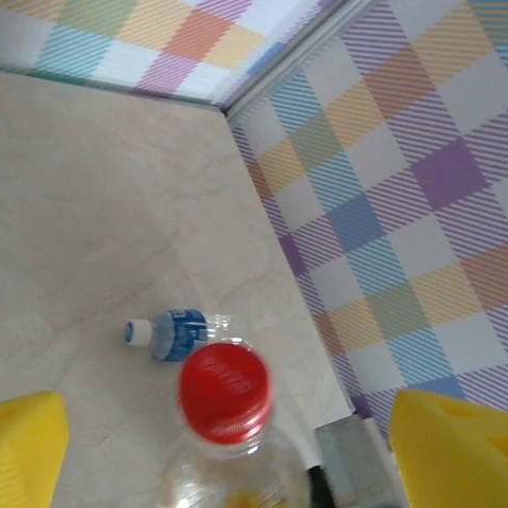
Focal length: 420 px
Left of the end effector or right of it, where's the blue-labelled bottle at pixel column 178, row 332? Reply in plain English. Measured against the claw, the blue-labelled bottle at pixel column 178, row 332 lies left.
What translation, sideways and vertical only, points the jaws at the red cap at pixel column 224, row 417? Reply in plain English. The lateral and vertical move bringing the gripper in line with the red cap at pixel column 224, row 417 is 0.1 cm left and 2.7 cm down.
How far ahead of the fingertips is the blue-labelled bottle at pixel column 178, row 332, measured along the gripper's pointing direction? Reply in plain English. The forward distance from the fingertips along the gripper's axis to the blue-labelled bottle at pixel column 178, row 332 is 32.3 cm.
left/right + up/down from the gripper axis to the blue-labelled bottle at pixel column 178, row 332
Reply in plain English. The in-plane displacement from the gripper axis to the blue-labelled bottle at pixel column 178, row 332 amounts to 5.3 cm left and 21.7 cm down.
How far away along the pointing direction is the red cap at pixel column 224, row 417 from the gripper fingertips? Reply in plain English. The forward distance from the fingertips along the gripper's axis to the red cap at pixel column 224, row 417 is 2.3 cm.
